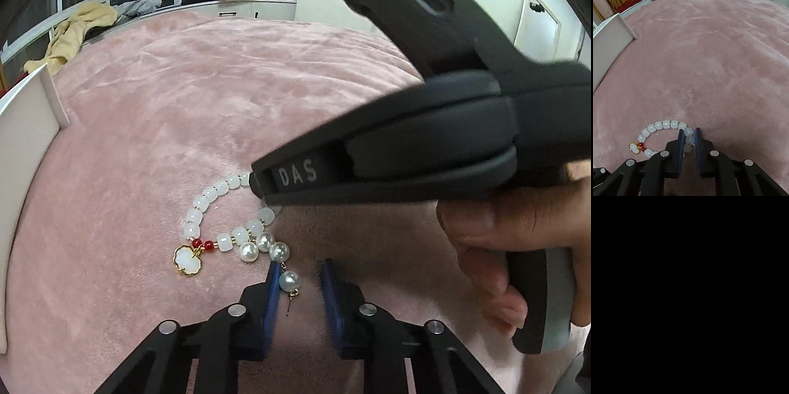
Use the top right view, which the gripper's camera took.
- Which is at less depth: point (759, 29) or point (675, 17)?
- point (759, 29)
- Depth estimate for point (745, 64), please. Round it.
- 13 cm
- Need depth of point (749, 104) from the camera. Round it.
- 11 cm
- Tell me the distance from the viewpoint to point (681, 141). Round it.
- 10 cm
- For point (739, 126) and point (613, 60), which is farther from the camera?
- point (613, 60)
